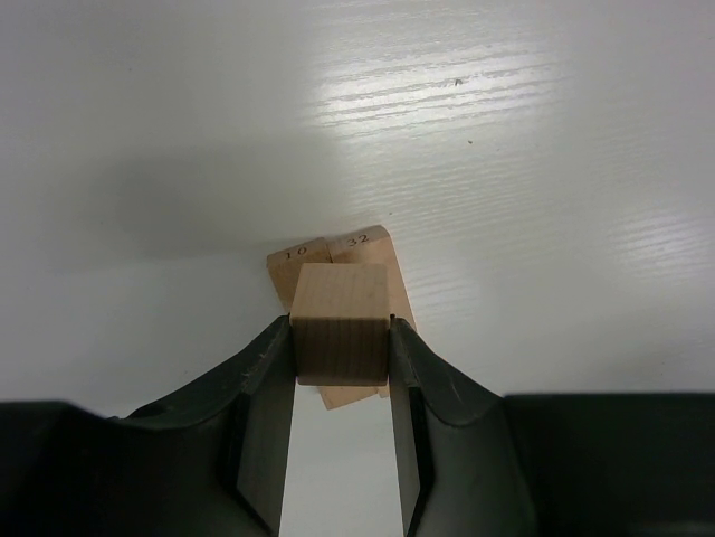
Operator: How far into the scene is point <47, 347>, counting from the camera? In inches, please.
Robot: 7.0
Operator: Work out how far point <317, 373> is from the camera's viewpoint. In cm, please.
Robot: 13.7
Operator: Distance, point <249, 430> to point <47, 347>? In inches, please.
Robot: 5.7
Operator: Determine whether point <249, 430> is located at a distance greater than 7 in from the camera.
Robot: No.
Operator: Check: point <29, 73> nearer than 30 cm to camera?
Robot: Yes.
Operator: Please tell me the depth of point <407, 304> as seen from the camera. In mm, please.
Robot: 185
